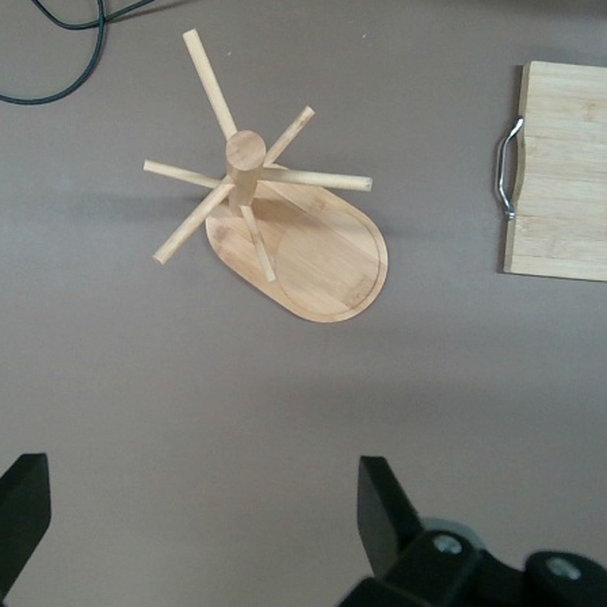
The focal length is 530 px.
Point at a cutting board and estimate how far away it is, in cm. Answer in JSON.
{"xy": [561, 235], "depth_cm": 59.2}
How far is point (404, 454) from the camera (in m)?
0.613
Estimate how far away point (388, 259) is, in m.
0.605
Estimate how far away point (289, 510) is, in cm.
61.3
